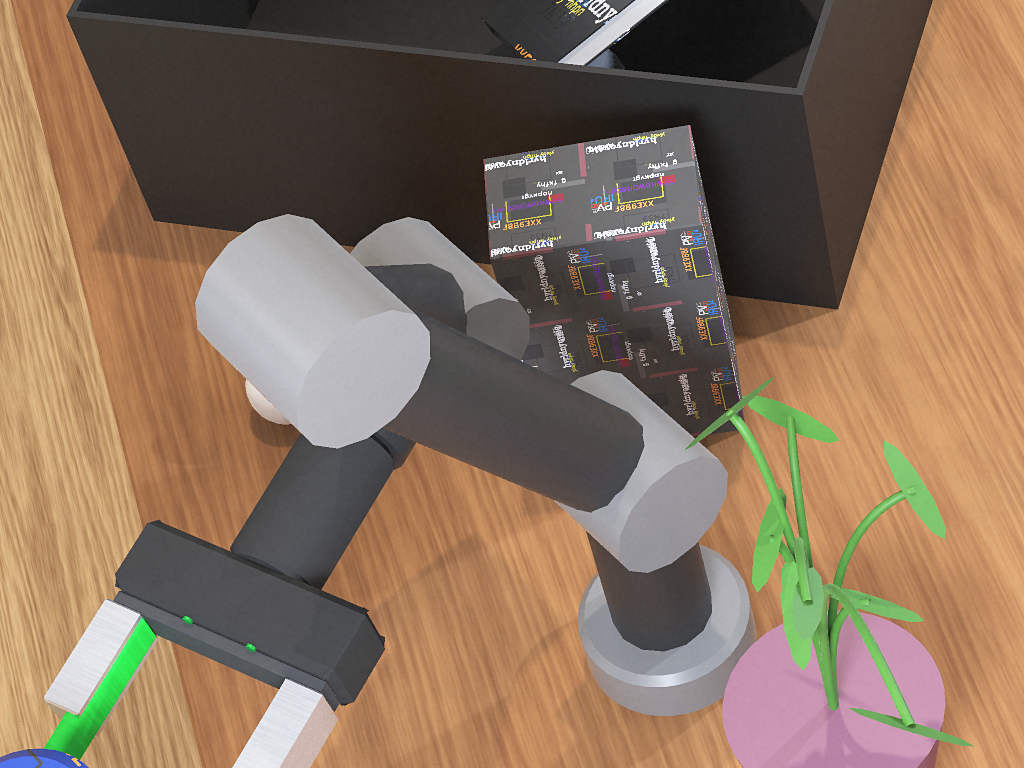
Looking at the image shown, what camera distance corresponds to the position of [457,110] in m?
1.626

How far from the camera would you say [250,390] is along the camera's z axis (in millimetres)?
1667

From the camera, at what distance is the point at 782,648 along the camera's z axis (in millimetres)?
1443

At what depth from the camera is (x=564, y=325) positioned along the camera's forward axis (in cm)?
155.5

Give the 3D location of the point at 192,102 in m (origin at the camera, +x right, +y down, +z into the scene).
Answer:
(-0.171, -0.151, 1.691)

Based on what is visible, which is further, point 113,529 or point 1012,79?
point 113,529

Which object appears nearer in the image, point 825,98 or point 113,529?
point 825,98

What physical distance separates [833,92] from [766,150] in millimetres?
49

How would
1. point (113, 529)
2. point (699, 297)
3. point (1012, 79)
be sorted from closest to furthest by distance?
point (699, 297) → point (1012, 79) → point (113, 529)

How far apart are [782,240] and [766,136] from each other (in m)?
0.082

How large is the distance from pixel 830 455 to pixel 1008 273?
14.5cm

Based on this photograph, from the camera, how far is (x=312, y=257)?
1.226m

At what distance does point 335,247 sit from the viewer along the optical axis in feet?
4.072

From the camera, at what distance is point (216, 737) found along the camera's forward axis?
157.8 cm

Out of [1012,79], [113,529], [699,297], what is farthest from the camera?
[113,529]

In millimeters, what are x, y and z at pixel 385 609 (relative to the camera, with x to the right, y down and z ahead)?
(-64, 115, 1606)

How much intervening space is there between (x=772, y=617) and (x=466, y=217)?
292mm

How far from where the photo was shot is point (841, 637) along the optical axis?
144.0 centimetres

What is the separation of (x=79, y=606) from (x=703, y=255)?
1385 mm

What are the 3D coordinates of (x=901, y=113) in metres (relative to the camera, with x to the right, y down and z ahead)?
(0.214, -0.149, 1.740)

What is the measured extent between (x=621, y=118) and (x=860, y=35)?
0.456 ft

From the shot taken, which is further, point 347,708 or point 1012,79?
point 1012,79

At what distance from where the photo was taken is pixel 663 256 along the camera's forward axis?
1517 mm
